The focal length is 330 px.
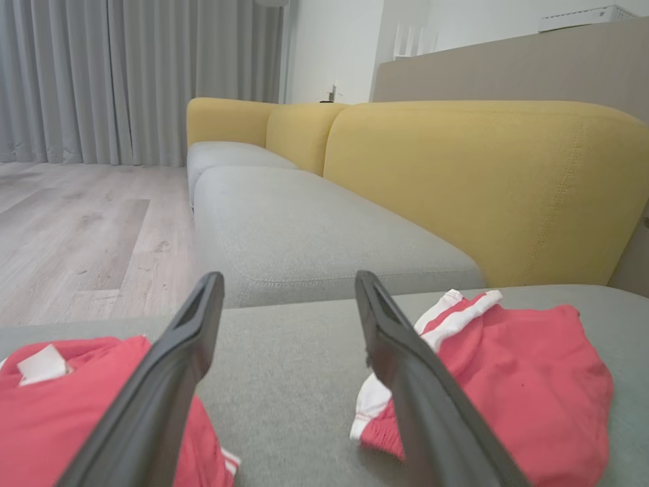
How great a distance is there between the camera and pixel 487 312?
0.384m

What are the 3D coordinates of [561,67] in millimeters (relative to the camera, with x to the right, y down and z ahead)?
(650, -483, 967)

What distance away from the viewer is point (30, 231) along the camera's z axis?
1374 millimetres

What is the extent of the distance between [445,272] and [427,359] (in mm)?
641

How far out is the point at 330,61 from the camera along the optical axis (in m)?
2.291

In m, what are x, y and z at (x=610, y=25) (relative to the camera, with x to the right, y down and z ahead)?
(0.700, -0.536, 0.857)

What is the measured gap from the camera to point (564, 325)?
13.90 inches

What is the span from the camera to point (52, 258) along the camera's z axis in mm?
1168

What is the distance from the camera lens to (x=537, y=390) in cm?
26.0

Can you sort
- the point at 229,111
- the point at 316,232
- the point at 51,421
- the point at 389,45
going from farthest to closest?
the point at 229,111 → the point at 389,45 → the point at 316,232 → the point at 51,421

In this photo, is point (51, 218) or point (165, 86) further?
point (165, 86)

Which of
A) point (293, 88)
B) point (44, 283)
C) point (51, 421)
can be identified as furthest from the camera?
point (293, 88)

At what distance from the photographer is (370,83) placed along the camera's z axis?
1.844 metres

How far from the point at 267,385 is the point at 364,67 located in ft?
6.506

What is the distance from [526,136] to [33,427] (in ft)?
2.865

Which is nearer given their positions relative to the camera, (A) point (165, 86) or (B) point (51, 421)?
(B) point (51, 421)

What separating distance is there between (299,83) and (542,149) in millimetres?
2580

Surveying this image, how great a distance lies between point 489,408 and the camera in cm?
24.1

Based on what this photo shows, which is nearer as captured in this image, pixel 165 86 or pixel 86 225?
pixel 86 225

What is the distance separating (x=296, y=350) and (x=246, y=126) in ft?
8.565

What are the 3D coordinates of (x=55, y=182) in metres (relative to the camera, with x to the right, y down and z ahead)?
(-1.964, -0.450, 2.196)

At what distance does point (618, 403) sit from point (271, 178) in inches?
43.63

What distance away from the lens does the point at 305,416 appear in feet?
0.781
